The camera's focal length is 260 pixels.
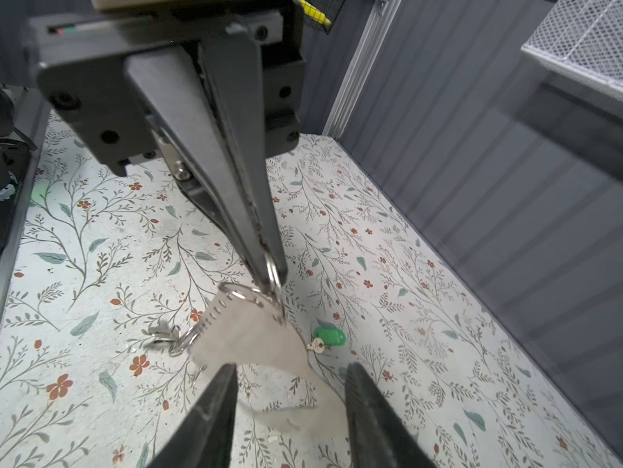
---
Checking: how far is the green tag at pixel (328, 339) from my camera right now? About 368 mm
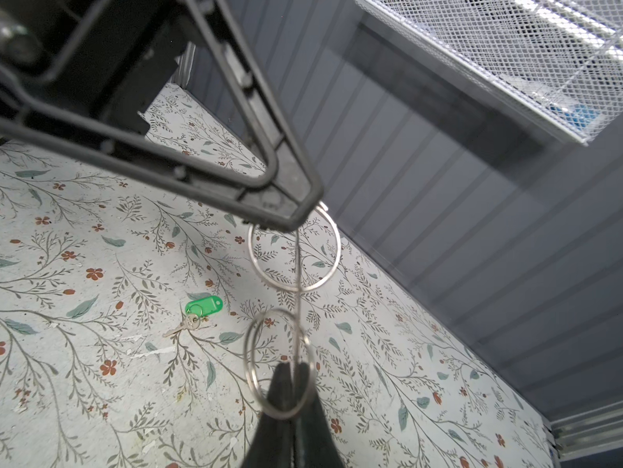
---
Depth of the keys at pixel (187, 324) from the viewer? About 301 mm
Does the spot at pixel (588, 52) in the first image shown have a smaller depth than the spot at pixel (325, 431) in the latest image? No
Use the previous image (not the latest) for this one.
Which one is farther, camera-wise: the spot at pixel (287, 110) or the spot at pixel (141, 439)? The spot at pixel (141, 439)
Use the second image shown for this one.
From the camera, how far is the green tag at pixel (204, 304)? About 331 mm
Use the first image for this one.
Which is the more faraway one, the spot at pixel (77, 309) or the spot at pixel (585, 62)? The spot at pixel (585, 62)
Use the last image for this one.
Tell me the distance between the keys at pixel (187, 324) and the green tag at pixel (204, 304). About 34 mm
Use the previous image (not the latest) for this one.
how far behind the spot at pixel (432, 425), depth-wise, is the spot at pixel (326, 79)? About 443 mm
